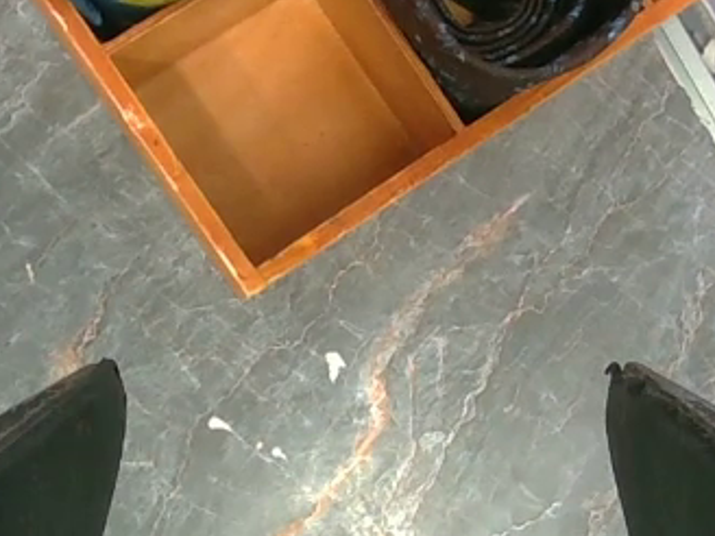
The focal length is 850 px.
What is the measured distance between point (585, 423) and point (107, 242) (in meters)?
0.194

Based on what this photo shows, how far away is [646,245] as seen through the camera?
34.3cm

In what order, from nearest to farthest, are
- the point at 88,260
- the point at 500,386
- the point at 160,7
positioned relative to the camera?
1. the point at 160,7
2. the point at 88,260
3. the point at 500,386

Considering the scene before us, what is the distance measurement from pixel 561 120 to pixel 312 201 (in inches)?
4.21

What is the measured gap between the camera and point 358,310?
32.0 cm

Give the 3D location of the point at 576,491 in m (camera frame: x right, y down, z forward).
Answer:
(0.086, 0.088, 0.329)

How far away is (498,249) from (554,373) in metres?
0.054

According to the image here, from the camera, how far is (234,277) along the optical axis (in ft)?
0.875

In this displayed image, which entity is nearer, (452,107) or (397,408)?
(452,107)

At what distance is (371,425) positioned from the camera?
317 mm

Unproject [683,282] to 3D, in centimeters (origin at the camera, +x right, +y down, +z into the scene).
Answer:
(13.3, 0.6, 34.4)

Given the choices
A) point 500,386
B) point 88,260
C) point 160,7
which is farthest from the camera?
point 500,386

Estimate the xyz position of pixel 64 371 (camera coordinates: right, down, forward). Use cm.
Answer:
(-10.3, 3.7, 30.1)

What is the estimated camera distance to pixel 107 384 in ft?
0.467

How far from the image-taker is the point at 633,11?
0.274m

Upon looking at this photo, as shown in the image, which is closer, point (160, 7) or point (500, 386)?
point (160, 7)

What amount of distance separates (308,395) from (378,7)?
13.9 cm

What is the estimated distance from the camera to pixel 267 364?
313 millimetres

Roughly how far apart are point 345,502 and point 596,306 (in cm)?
12.5

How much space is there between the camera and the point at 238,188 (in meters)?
0.311

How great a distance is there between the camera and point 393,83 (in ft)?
1.003

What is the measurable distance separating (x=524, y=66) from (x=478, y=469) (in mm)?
149
